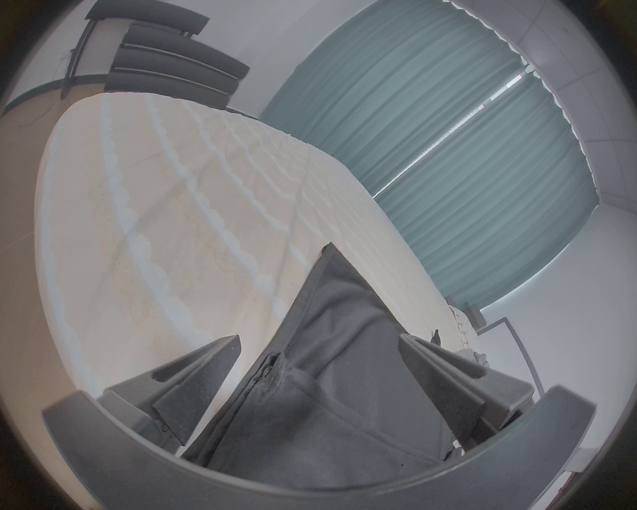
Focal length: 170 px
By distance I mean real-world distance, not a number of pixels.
1. distance from pixel (182, 192) to pixel (465, 296)?
approx 225 cm
2. Is the separation between pixel (290, 150) and the camera under 30 cm?
no
3. Is pixel (324, 286) nearer to the camera than pixel (304, 324), or the other way round?
Pixel (304, 324).
